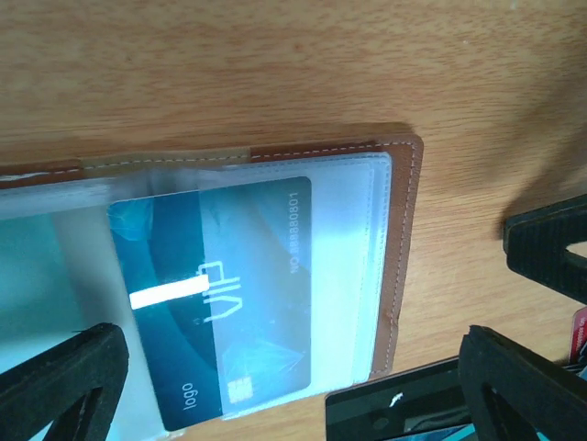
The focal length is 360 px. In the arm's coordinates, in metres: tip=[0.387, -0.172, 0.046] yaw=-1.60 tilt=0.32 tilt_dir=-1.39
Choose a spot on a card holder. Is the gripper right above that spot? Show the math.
Card holder: at (408, 230)
Spot straight below the gripper: (267, 287)
Error right in the picture ≈ 0.055 m
Error up in the picture ≈ 0.013 m
Picture right, in the arm's axes = (cos(yaw), sin(yaw)) = (cos(-1.60), sin(-1.60)) = (-0.029, -1.000)
Picture up, in the arm's axes = (-sin(yaw), cos(yaw)) = (1.000, -0.029)
Move = error right × picture right + error up × picture up = 0.055 × (-0.029, -1.000) + 0.013 × (1.000, -0.029) = (0.011, -0.055) m
Goal = tip + move = (0.387, -0.172) + (0.011, -0.055) = (0.398, -0.227) m
Distance to move = √(0.011² + (-0.055)²) = 0.056 m
Lined up (within 0.02 m)? 0.056 ≥ 0.02, so no
